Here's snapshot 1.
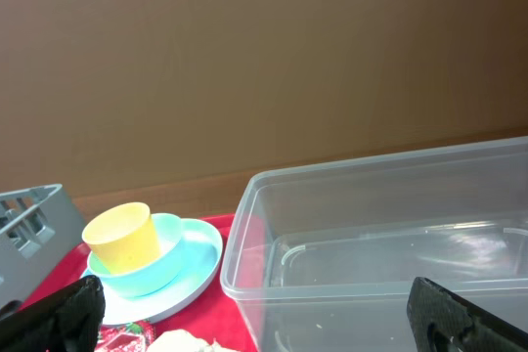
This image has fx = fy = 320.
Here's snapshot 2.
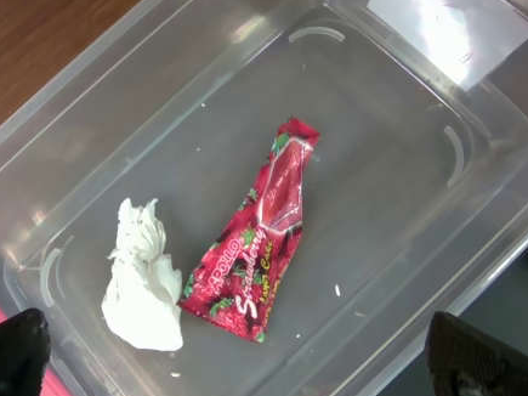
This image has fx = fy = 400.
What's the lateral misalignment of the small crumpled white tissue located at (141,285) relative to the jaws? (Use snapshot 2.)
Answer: left by 56 mm
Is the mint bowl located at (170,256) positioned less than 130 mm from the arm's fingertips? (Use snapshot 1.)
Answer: no
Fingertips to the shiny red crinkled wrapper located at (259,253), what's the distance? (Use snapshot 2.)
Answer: 152 mm
